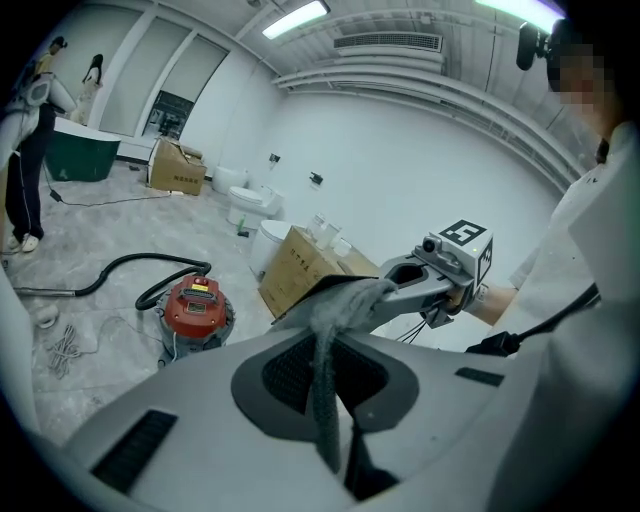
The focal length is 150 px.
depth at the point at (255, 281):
50.8 inches
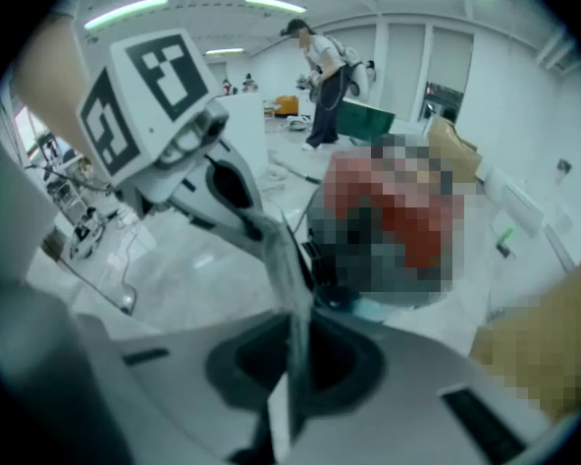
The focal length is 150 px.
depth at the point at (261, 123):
34.6 inches
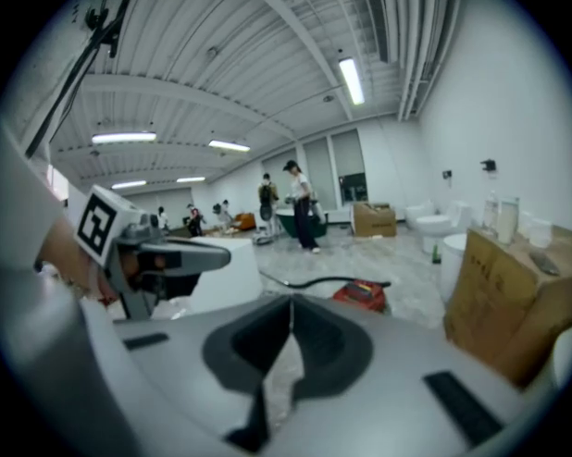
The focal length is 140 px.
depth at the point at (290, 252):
96.5 inches
